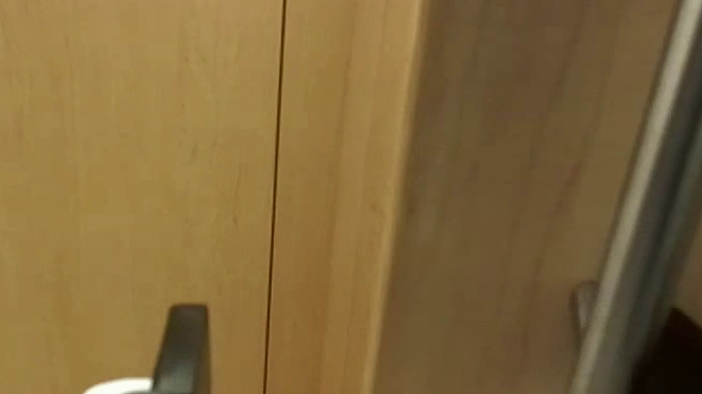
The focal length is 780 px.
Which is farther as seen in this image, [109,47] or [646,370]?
[109,47]

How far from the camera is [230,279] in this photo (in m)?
0.829

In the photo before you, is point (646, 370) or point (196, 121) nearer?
point (646, 370)

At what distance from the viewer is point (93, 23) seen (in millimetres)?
660

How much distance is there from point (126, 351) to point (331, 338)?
235 millimetres

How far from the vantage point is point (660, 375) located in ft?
0.497

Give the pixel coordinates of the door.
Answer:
(499, 141)

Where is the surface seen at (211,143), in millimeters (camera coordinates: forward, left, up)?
(753, 136, 52)

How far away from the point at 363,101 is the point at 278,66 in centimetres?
8.8

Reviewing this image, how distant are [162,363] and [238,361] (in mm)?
779

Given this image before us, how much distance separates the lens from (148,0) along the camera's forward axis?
26.56 inches

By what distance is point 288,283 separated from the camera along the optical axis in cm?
86.5

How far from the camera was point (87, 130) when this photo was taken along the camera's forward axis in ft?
2.279

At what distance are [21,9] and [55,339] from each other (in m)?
0.329

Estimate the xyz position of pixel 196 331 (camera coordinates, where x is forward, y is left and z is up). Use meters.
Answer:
(0.139, 0.028, -0.025)

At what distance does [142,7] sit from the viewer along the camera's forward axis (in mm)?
674

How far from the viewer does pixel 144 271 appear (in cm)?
77.9

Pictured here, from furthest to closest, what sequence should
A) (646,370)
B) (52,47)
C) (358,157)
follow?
1. (358,157)
2. (52,47)
3. (646,370)
